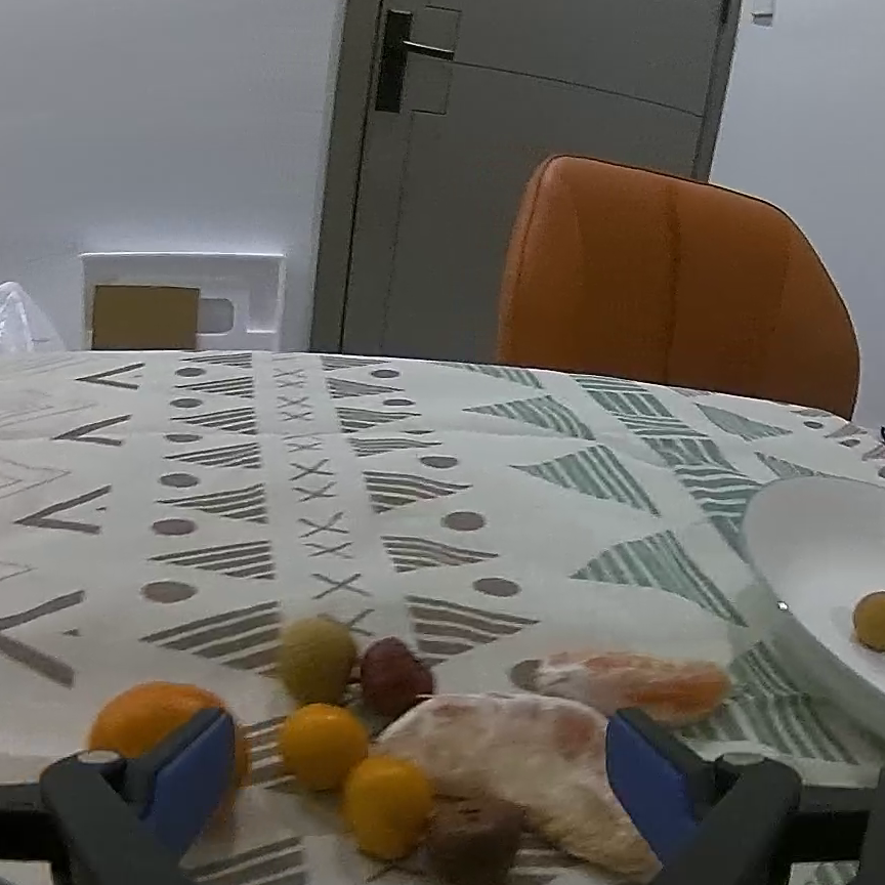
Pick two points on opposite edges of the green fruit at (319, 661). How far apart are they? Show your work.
True size ≈ 2.5 cm
Endpoints: (276, 661), (356, 661)
Size in pixels = 356 − 276 = 80 px
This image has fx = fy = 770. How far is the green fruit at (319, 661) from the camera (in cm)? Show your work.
Distance = focal length × true size ÷ size in pixels = 770 × 2.5 ÷ 80 = 24.1 cm
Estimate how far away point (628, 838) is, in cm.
19.3
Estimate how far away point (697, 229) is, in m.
0.780
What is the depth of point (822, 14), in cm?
109.0
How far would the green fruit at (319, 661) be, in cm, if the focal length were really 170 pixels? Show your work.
Distance = focal length × true size ÷ size in pixels = 170 × 2.5 ÷ 80 = 5.3 cm
